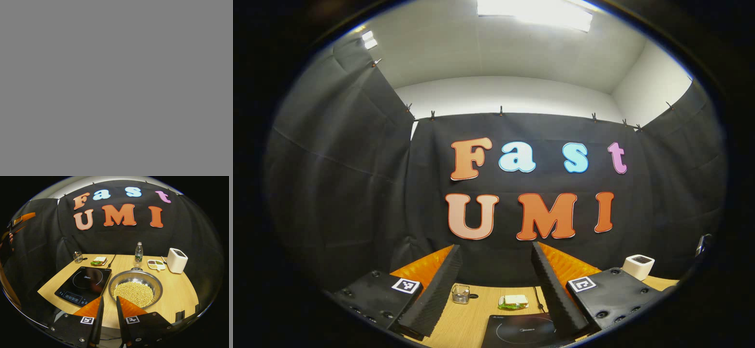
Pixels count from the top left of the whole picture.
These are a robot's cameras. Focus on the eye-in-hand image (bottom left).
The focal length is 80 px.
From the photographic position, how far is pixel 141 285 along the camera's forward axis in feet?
1.300

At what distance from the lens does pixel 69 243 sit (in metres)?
0.841

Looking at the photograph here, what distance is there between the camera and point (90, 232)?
790 millimetres

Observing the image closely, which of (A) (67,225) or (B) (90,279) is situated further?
(A) (67,225)

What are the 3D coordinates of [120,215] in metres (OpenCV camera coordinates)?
(0.075, -0.546, 0.650)

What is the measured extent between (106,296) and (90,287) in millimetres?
100

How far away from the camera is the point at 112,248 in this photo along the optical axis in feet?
2.880

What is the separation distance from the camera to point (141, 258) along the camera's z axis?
1.847ft

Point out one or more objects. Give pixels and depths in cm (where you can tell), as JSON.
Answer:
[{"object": "water bottle", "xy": [138, 252]}, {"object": "glass jar", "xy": [78, 257]}, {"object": "white toaster", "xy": [177, 260]}, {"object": "dark handle", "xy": [136, 268]}, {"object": "steel pot", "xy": [136, 290], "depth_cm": 36.2}, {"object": "plate", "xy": [105, 262], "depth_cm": 68.8}]

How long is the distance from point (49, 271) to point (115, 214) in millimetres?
1128

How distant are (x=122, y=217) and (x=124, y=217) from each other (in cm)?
2.3

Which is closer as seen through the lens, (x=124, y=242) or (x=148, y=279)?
(x=148, y=279)

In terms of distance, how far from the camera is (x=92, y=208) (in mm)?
616

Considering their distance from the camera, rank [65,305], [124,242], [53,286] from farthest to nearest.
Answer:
1. [124,242]
2. [53,286]
3. [65,305]

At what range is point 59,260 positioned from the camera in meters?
0.908

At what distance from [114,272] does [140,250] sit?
26.6 centimetres

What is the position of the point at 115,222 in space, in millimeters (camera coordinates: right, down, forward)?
(21, -466, 709)

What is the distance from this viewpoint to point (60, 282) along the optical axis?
1.447ft
